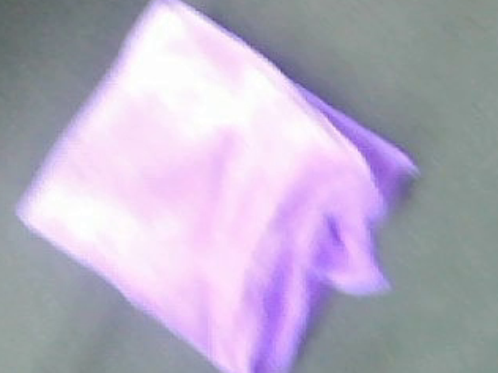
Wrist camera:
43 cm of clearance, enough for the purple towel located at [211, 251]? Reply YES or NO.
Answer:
YES.
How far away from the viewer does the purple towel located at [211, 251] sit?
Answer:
40.6 cm.
